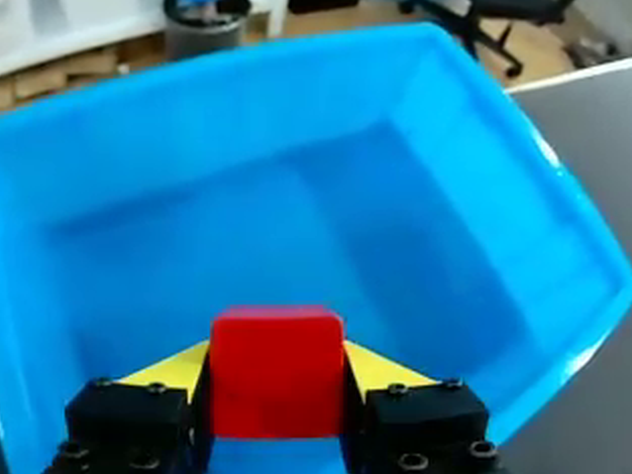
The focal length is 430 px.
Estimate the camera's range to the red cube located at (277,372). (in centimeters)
10.1 cm
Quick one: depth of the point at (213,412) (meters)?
0.098 m
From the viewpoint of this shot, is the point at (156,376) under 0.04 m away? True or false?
false
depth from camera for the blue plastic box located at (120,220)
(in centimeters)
18.5 cm
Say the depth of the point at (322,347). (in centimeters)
10.2 cm
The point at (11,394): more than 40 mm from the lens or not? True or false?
true
